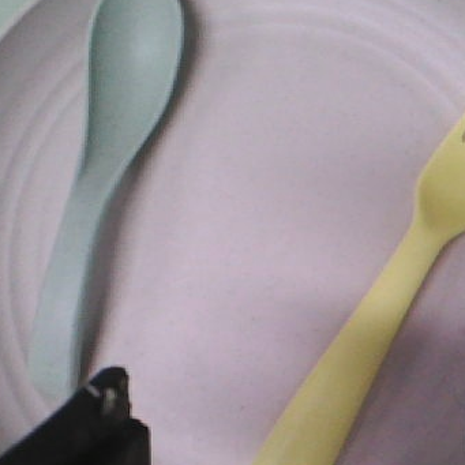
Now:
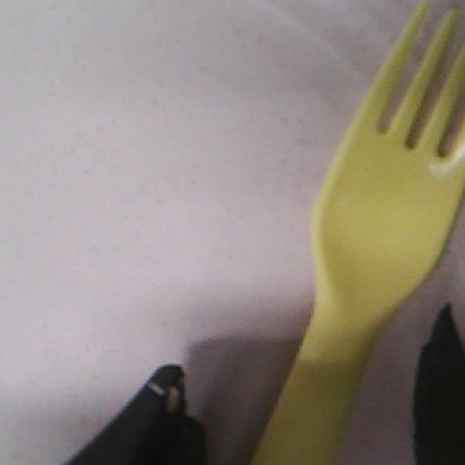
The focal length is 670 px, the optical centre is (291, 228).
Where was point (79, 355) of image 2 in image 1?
[275, 241]
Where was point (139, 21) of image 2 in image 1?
[338, 67]
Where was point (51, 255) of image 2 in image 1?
[268, 184]
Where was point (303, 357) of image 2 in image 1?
[406, 251]
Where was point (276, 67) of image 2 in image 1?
[411, 101]
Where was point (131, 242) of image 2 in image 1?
[314, 183]
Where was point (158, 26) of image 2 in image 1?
[348, 71]
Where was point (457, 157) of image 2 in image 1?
out of view
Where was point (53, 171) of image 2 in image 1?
[277, 139]
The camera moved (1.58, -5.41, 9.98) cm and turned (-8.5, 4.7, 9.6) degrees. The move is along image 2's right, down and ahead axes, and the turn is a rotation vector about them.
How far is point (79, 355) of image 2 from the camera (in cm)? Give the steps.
Same point in image 1: (275, 241)
Lens distortion: small
With the camera's turn undone = (275, 241) rotated by (8.5, -4.7, -9.6) degrees = (214, 149)
Disparity in y = 149 − 355 = -206 px
Pixels from centre = 149 − 228 = -79 px
Depth = (focal length × move down − pixels from centre × move ahead) ÷ disparity = (670 × (-5.41) − (-79) × 9.98) ÷ (-206) = (-3624.7 − (-788.42)) ÷ (-206) = -2836.28 ÷ (-206) = 13.8 cm
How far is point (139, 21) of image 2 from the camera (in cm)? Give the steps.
Same point in image 1: (338, 67)
Lens distortion: small
With the camera's turn undone = (338, 67) rotated by (8.5, -4.7, -9.6) degrees = (247, -44)
Disparity in x = 247 − 139 = 108 px
Pixels from centre = 247 − 291 = -44 px
Depth = (focal length × move right − pixels from centre × move ahead) ÷ disparity = (670 × 1.58 − (-44) × 9.98) ÷ 108 = (1058.6 − (-439.12)) ÷ 108 = 1497.72 ÷ 108 = 13.9 cm
